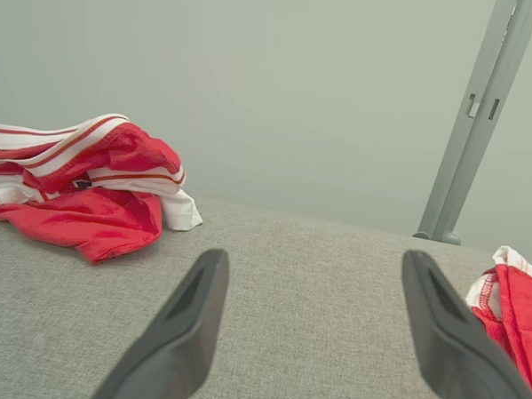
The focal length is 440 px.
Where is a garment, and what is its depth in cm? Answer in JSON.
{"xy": [83, 181], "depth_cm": 36.5}
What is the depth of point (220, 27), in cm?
62.6
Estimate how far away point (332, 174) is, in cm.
72.6
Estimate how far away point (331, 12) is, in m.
0.624
